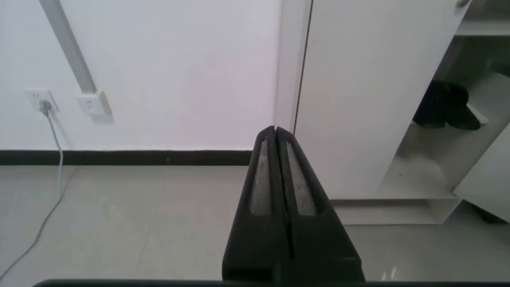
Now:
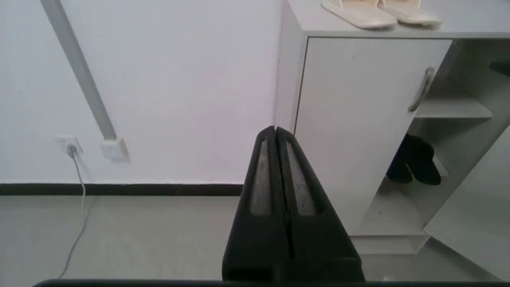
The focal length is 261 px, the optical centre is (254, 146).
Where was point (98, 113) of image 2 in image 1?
[73, 56]
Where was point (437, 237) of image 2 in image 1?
[470, 201]
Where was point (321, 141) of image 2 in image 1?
[338, 54]
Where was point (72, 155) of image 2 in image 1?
[47, 113]
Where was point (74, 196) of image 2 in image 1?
[51, 166]
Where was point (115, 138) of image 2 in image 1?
[94, 90]
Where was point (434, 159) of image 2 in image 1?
[468, 105]
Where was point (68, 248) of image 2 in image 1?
[39, 220]
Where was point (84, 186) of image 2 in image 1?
[62, 153]
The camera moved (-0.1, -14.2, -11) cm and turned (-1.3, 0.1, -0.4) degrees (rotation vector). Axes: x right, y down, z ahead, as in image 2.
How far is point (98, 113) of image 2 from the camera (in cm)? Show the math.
Match in image 1: (73, 56)
Lens distortion: small
With the camera's turn undone = (73, 56) rotated by (1.3, -0.1, 0.4) degrees = (71, 48)
Disparity in y = 48 - 113 = -65 px
Pixels from centre = 48 - 146 = -98 px
Depth = (focal length × move down - pixels from centre × move ahead) / disparity = (261 × (-14.2) - (-98) × (-11)) / (-65) = (-3706.2 - 1078) / (-65) = -4784.2 / (-65) = 73.6 cm
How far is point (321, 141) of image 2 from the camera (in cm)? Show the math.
Match in image 1: (338, 54)
Lens distortion: small
With the camera's turn undone = (338, 54) rotated by (1.3, -0.1, 0.4) degrees = (339, 48)
Disparity in y = 48 - 141 = -93 px
Pixels from centre = 48 - 146 = -98 px
Depth = (focal length × move down - pixels from centre × move ahead) / disparity = (261 × (-14.2) - (-98) × (-11)) / (-93) = (-3706.2 - 1078) / (-93) = -4784.2 / (-93) = 51.4 cm
